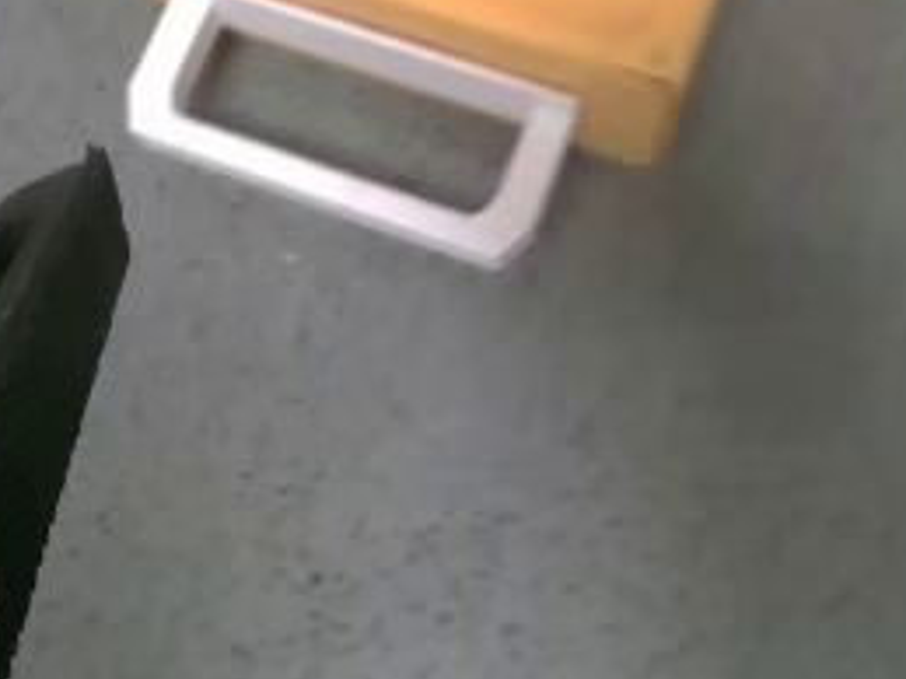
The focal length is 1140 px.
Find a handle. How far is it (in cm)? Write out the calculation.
Position in the image: (480, 239)
Endpoints: (146, 56), (551, 189)
Size in the image = sqrt((551 - 146)^2 + (189 - 56)^2) = 426 px
Physical size: about 14.6 cm
Distance = focal length * physical size / size in the image = 1140 * 14.6 / 426 = 39.1 cm
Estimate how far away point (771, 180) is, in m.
0.403
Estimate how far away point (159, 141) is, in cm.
38.3
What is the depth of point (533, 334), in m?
0.395
